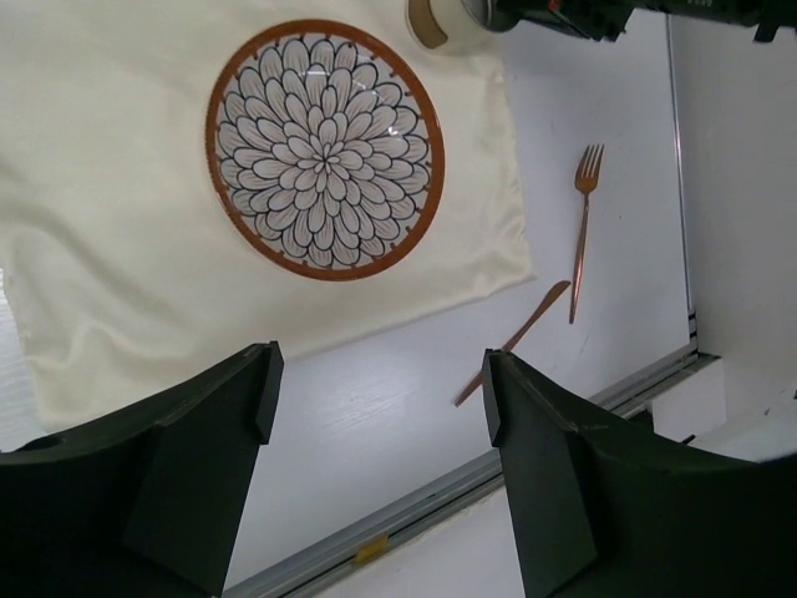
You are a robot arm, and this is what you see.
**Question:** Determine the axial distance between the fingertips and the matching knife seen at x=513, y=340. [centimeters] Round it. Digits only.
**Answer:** 24

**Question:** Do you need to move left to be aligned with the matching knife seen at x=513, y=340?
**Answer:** nope

